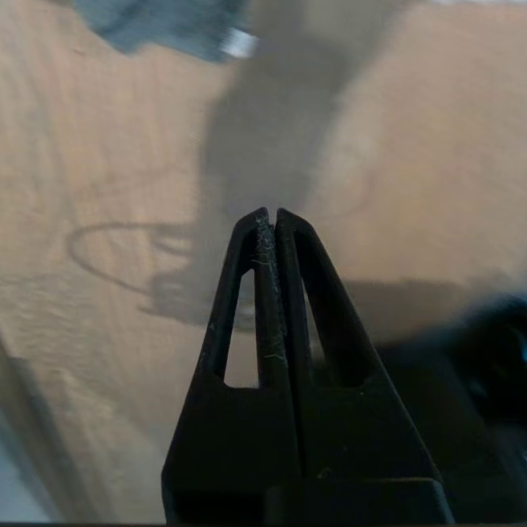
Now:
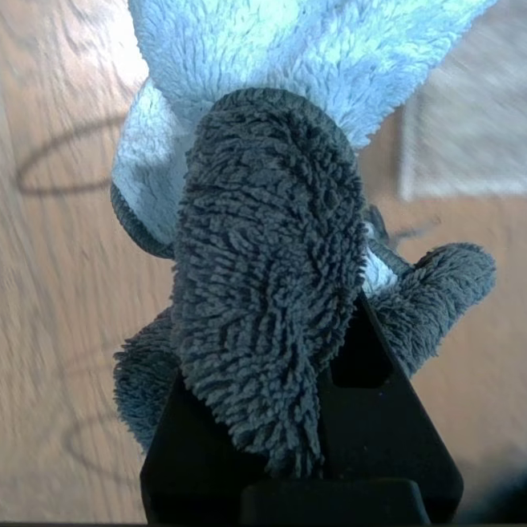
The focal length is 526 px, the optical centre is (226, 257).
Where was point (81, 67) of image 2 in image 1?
out of view
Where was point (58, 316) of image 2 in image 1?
[54, 120]
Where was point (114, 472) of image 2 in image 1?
[117, 278]
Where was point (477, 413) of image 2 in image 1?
[473, 239]
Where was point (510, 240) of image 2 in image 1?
out of view
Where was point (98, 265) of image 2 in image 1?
[93, 65]
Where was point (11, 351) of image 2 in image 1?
[9, 156]
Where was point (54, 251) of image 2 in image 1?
[44, 47]
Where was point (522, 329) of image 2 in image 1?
out of view
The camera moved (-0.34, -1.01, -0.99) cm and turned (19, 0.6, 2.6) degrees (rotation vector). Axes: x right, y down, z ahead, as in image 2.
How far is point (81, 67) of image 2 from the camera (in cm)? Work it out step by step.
Same point in image 1: out of view, so can't triangulate
Depth by eye ≈ 35.5 cm
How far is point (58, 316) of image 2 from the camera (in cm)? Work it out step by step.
Same point in image 1: (54, 120)
Lens distortion: small
Without the rotation = (54, 120) rotated by (-19, -0.6, -2.6) degrees = (51, 305)
Shift in y = 305 − 316 = -11 px
Pixels from centre = 305 − 257 = 48 px
Depth = (focal length × move down − pixels from centre × move ahead) / shift = (526 × (-1.01) − 48 × (-0.99)) / (-11) = (-531.26 − (-47.52)) / (-11) = -483.74 / (-11) = 44.0 cm
